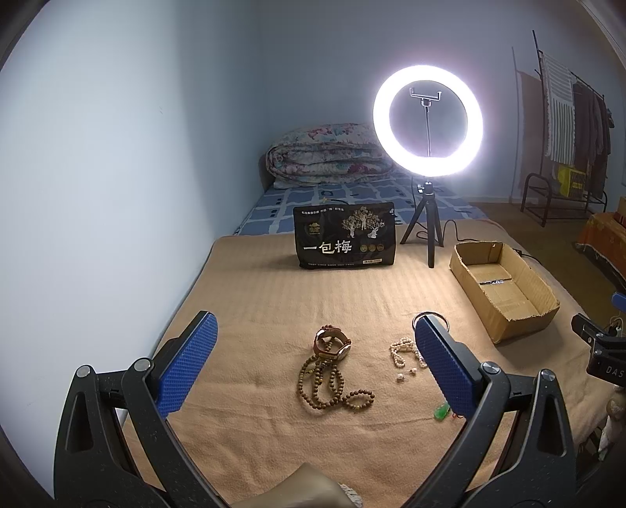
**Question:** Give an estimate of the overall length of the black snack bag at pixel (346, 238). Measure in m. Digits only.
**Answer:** 0.235

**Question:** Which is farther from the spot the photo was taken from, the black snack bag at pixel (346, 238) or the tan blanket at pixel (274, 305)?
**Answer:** black snack bag

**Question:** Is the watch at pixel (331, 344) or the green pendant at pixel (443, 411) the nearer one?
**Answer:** green pendant

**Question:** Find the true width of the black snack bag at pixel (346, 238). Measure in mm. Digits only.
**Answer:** 153

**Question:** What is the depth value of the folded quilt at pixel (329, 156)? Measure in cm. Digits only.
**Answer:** 121.6

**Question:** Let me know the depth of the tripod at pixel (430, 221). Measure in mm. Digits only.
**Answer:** 535

